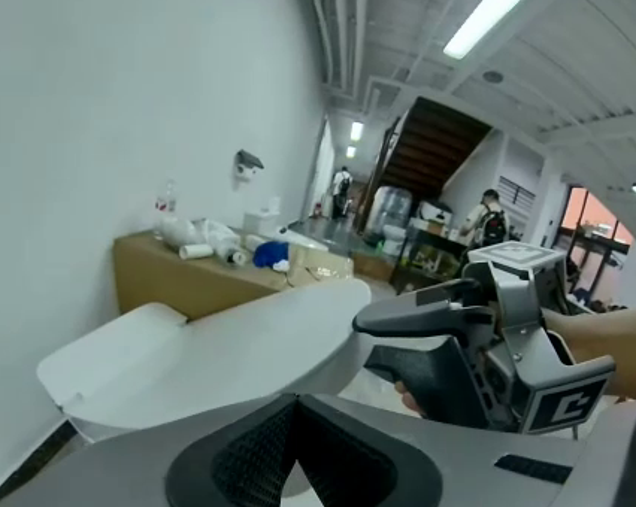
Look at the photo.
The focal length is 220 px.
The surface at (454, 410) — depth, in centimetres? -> 13 centimeters
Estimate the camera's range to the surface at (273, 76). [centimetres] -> 143 centimeters
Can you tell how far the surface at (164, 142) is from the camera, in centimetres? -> 71 centimeters
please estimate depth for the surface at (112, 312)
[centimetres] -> 60 centimeters
